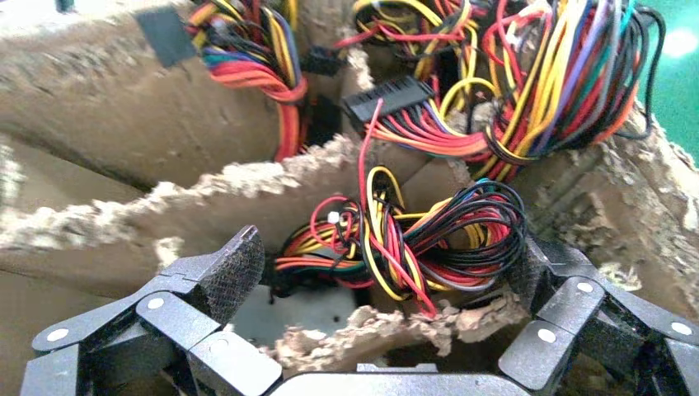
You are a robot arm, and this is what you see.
Out of the spot at pixel (159, 124) and the spot at pixel (204, 229), the one further from the camera is the spot at pixel (159, 124).
The spot at pixel (85, 374) appears at a camera distance of 73mm.
The camera sees the spot at pixel (326, 27) at a depth of 203mm.
In this image, the depth of the spot at pixel (67, 87) is roughly 199mm.
